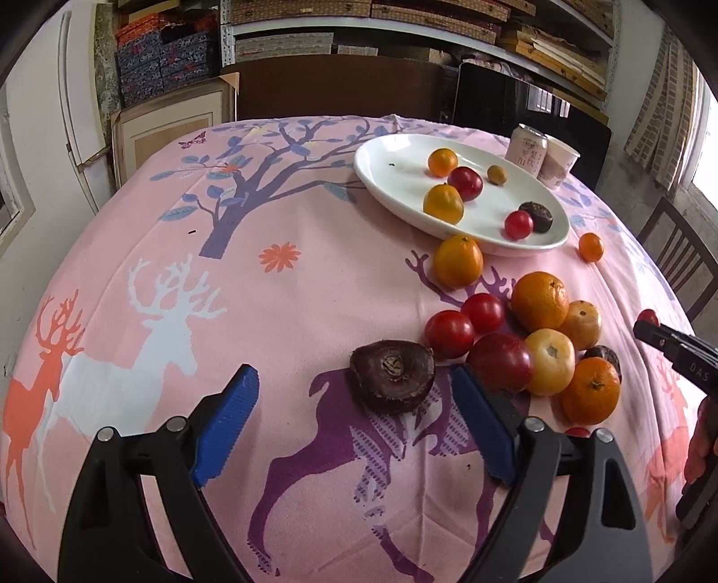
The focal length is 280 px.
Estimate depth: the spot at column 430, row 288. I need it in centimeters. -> 19.8 centimeters
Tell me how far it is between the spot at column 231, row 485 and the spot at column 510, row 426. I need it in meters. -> 0.130 meters
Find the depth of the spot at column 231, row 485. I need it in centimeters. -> 10.6 centimeters
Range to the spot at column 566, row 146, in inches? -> 13.2 inches
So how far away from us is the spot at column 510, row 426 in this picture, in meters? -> 0.069 meters
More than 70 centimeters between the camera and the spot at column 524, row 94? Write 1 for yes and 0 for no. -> 1
